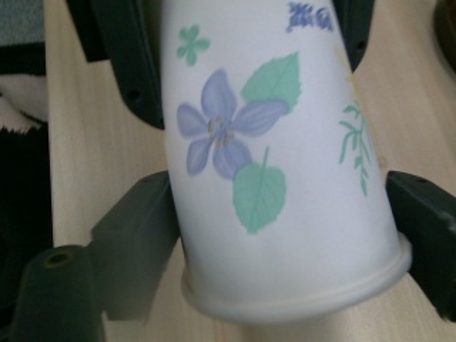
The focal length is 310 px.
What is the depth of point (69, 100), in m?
0.145
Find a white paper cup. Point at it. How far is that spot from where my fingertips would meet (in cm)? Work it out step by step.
Where the fingertips would meet: pixel (276, 188), depth ~ 11.2 cm
White paper cup: pixel (297, 250), depth ~ 5.5 cm
Forward = object depth - fingertip depth = 5.5 - 11.2 = -5.7 cm
Right of the fingertips ~ -0.1 cm
Down from the fingertips ~ 0.8 cm
Distance = sqrt(forward**2 + right**2 + down**2) = sqrt((-5.7)**2 + (-0.1)**2 + 0.8**2) = 5.8 cm
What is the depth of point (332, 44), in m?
0.064
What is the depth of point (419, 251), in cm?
7.1
